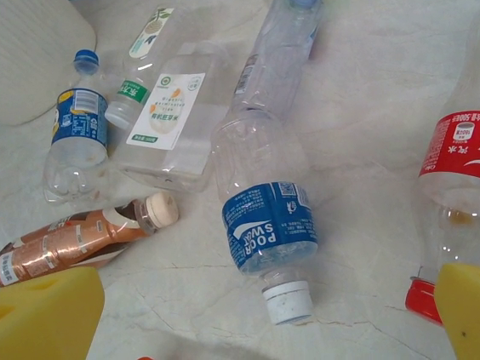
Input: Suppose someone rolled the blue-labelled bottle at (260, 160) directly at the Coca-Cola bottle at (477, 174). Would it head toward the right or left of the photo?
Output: Right.
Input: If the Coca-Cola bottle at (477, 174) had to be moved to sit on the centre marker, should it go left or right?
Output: Left.
